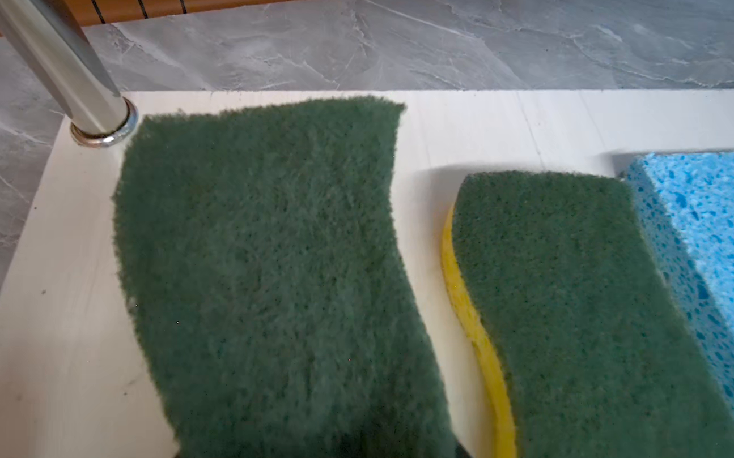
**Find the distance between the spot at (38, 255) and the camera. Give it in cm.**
14.0 centimeters

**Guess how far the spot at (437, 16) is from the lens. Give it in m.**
0.351 meters

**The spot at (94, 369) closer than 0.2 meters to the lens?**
yes

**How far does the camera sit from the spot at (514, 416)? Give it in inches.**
4.8 inches

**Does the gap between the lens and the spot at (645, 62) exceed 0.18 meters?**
yes

